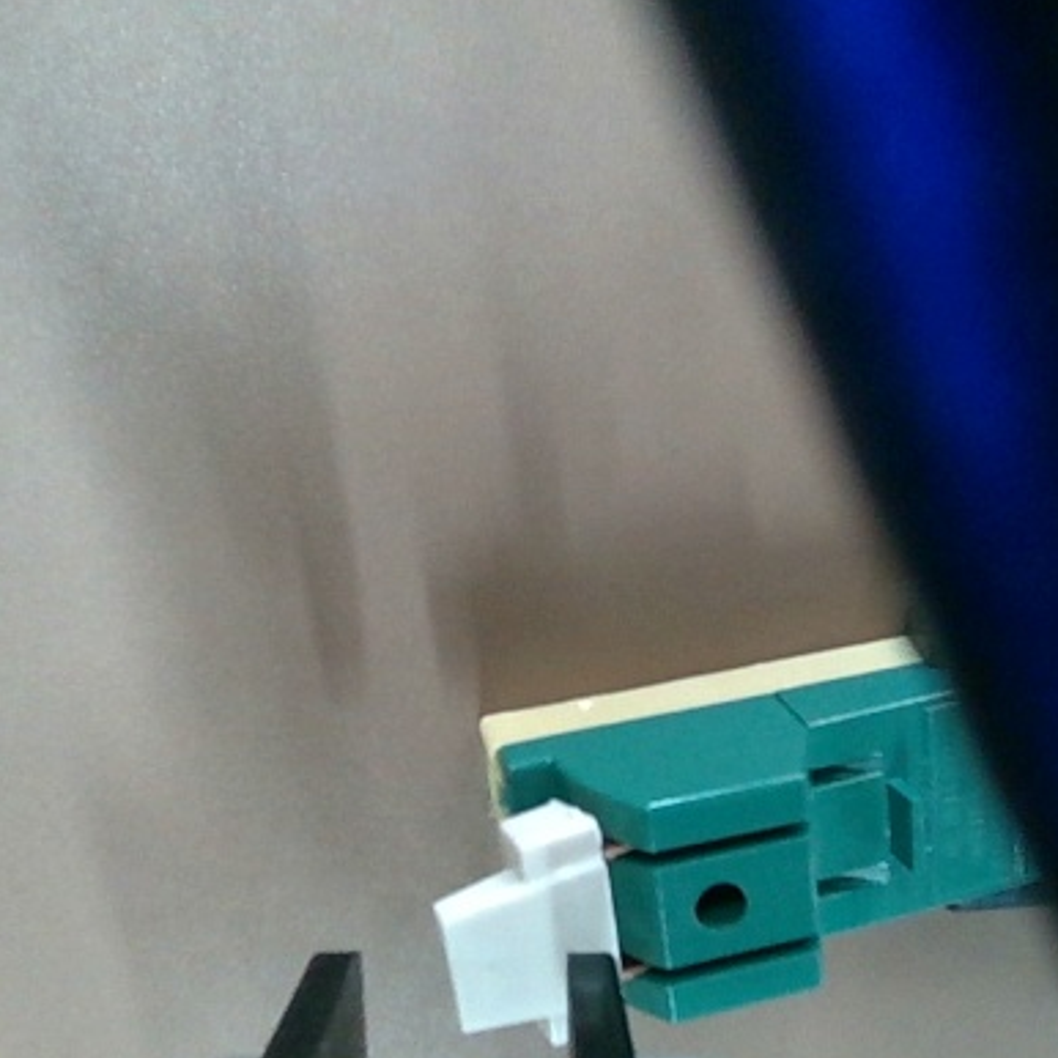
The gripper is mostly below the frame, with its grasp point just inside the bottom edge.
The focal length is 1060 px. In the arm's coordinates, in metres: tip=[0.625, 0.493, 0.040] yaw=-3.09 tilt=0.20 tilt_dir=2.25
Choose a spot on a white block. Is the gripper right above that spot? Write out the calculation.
White block: at (533, 952)
Going straight down, the gripper lands at: (460, 1015)
Gap right in the picture ≈ 0.011 m
Gap up in the picture ≈ 0.011 m
Picture right, in the arm's axes = (cos(yaw), sin(yaw)) = (cos(-3.09), sin(-3.09)) = (-0.999, -0.052)
Picture up, in the arm's axes = (-sin(yaw), cos(yaw)) = (0.052, -0.999)
Move = gap right × picture right + gap up × picture up = 0.011 × (-0.999, -0.052) + 0.011 × (0.052, -0.999) = (-0.010, -0.012) m
New position = tip + move = (0.625, 0.493) + (-0.010, -0.012) = (0.615, 0.481) m
Distance to move = √((-0.010)² + (-0.012)²) = 0.016 m
Lined up (within 0.02 m)? 0.016 < 0.02, so yes
